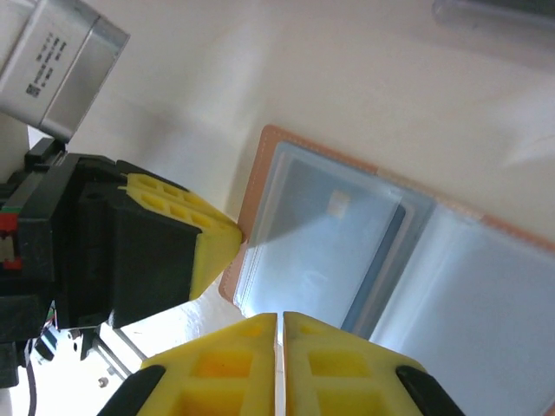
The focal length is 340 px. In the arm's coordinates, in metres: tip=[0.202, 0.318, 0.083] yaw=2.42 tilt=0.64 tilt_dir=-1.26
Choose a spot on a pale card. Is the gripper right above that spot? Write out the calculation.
Pale card: pixel (341, 206)
Going straight down, the gripper lands at: (357, 268)
Offset right in the image ≈ -0.009 m
Offset up in the image ≈ 0.025 m
Image right, in the arm's axes = (cos(yaw), sin(yaw)) = (cos(2.42), sin(2.42)) = (-0.751, 0.661)
Image up, in the arm's axes = (-sin(yaw), cos(yaw)) = (-0.661, -0.751)
Move = offset right × image right + offset up × image up = -0.009 × (-0.751, 0.661) + 0.025 × (-0.661, -0.751) = (-0.010, -0.025) m
New position = tip + move = (0.202, 0.318) + (-0.010, -0.025) = (0.192, 0.293) m
Length of the move = √((-0.010)² + (-0.025)²) = 0.027 m
Lined up (within 0.02 m)? 0.027 ≥ 0.02, so no
